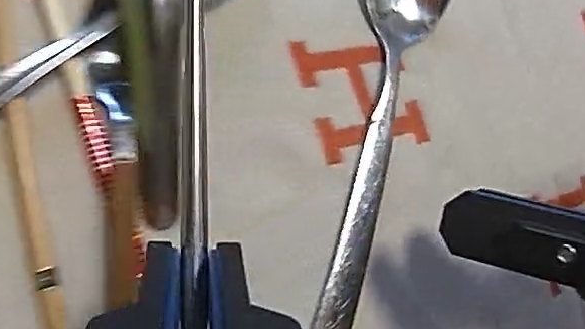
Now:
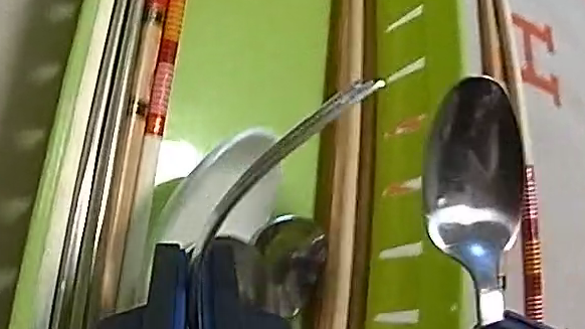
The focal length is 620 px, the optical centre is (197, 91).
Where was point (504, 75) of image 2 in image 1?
out of view
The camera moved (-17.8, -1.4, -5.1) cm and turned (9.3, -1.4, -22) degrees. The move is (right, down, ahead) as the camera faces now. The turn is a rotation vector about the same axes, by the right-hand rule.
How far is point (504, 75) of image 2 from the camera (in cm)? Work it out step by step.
In image 1: out of view, so can't triangulate
Estimated depth ~ 25.3 cm
